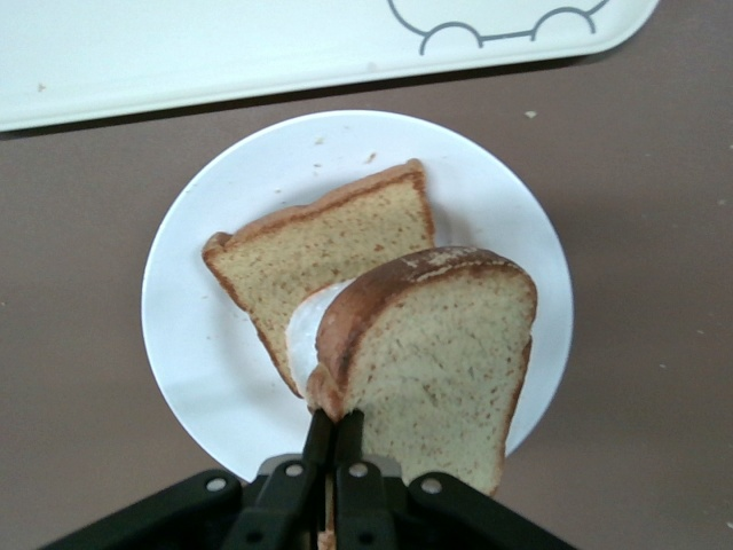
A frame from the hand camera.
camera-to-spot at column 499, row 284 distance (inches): 6.8
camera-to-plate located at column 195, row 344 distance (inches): 9.4
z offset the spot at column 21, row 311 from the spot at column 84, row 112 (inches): 1.4
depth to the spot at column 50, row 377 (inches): 11.0
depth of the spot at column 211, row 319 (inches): 9.3
